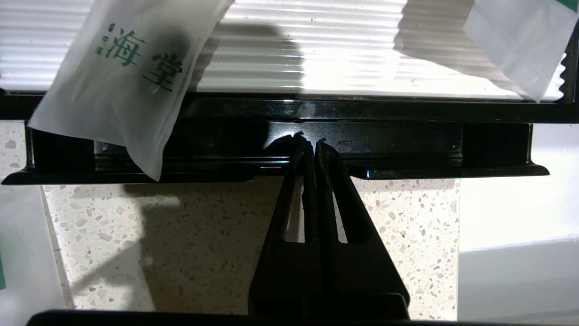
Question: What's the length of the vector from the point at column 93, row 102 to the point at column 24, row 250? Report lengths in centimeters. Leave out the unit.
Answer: 11.8

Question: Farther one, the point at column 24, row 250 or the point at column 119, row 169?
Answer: point at column 24, row 250

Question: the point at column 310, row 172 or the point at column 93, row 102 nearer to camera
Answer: point at column 93, row 102

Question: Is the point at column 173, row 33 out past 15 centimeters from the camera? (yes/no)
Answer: no

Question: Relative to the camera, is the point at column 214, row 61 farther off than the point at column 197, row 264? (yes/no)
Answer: no

